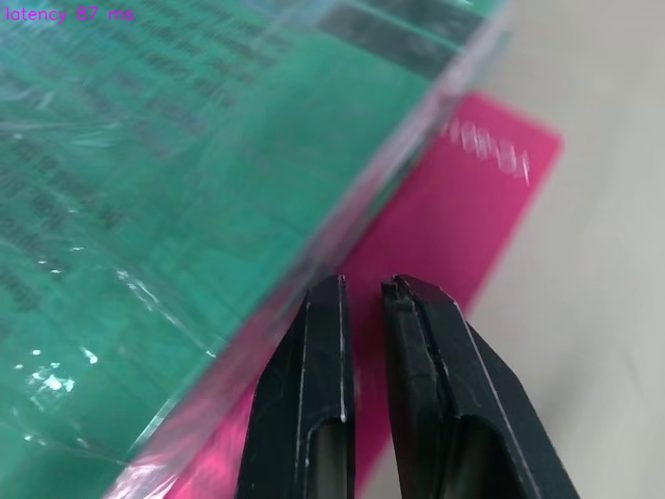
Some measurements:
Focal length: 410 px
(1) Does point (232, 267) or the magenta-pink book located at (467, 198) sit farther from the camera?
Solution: magenta-pink book located at (467, 198)
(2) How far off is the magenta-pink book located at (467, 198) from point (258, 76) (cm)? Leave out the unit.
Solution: 6.7
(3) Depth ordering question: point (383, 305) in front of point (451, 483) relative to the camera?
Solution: no
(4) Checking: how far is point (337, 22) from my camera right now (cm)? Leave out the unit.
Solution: 10.3
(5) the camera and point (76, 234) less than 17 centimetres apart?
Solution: yes
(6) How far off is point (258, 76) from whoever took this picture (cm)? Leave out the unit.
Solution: 10.1
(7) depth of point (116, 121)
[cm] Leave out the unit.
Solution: 9.4
